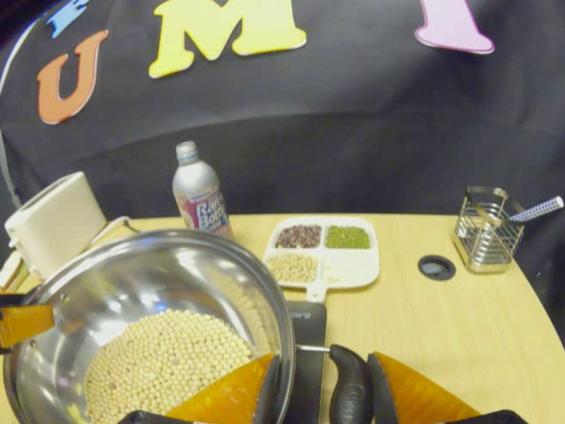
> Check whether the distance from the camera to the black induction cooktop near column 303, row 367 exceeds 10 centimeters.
yes
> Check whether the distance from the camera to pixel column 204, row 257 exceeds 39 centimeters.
no
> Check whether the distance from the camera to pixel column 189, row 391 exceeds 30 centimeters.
no
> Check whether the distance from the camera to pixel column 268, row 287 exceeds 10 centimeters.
yes
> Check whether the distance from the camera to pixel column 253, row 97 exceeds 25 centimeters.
yes
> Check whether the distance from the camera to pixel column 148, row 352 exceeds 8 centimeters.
yes
